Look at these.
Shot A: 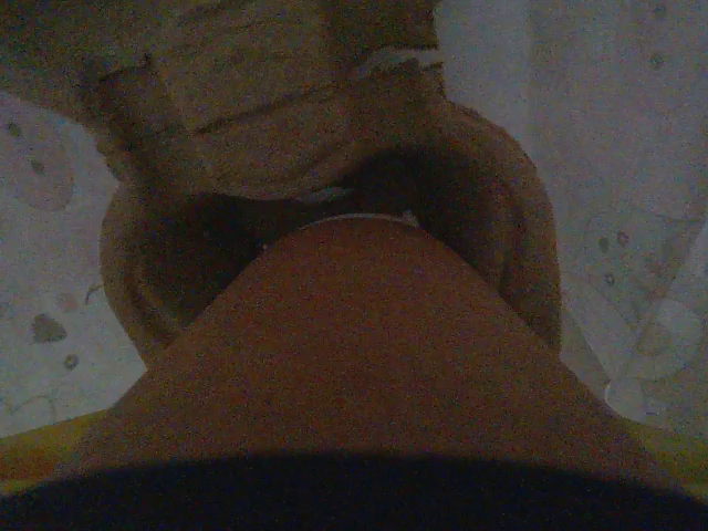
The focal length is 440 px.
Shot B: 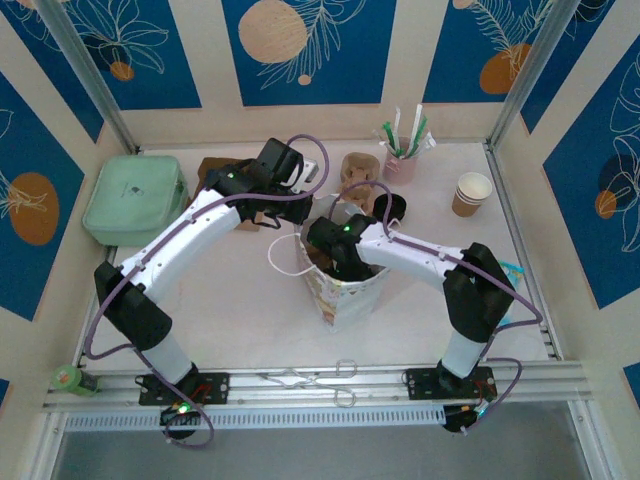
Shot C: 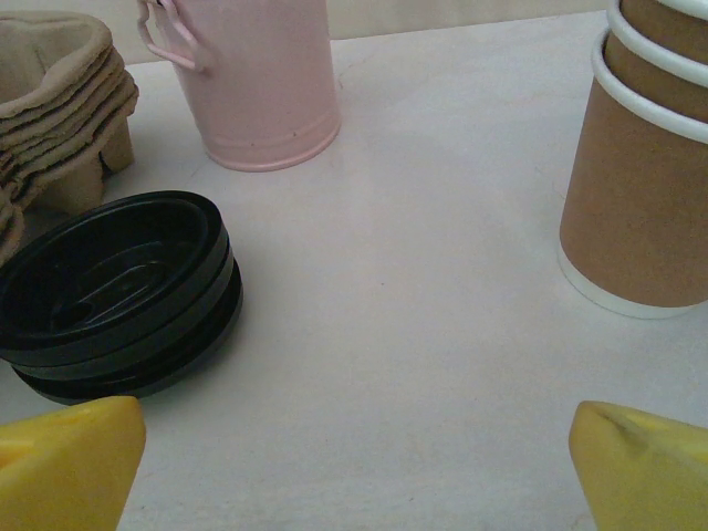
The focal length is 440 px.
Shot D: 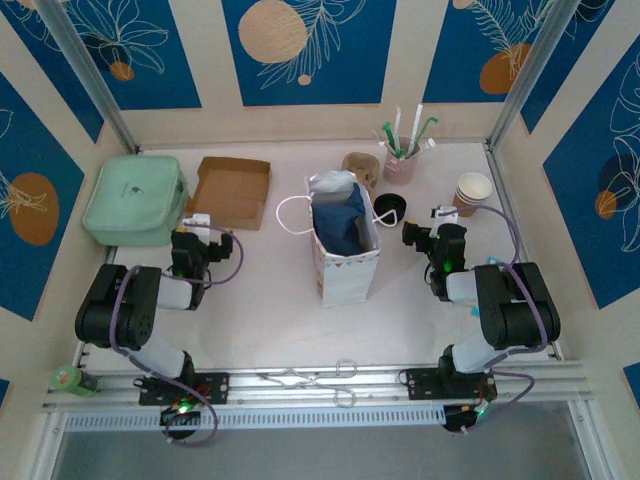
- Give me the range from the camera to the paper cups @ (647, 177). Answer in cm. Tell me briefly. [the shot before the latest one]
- The camera is separated from the paper cups @ (647, 177) by 13.1 cm.
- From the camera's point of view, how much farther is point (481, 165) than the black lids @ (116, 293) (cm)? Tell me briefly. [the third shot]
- Compared with the black lids @ (116, 293), point (481, 165) is farther from the lens by 7.1 cm.
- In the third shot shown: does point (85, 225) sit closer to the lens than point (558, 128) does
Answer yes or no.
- yes
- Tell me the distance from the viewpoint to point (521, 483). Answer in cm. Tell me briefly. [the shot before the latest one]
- Point (521, 483) lies at roughly 14.3 cm from the camera.
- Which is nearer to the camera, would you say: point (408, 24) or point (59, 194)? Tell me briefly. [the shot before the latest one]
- Of point (408, 24) and point (59, 194), the camera is closer to point (59, 194).
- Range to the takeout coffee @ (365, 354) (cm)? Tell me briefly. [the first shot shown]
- The takeout coffee @ (365, 354) sits 5.2 cm from the camera.
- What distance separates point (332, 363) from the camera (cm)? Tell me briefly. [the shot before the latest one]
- Point (332, 363) is at a depth of 17.6 cm.
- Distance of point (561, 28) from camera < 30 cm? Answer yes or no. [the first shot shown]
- yes
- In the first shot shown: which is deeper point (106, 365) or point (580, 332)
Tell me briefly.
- Comparing point (106, 365) with point (580, 332), the object at greater depth is point (106, 365).
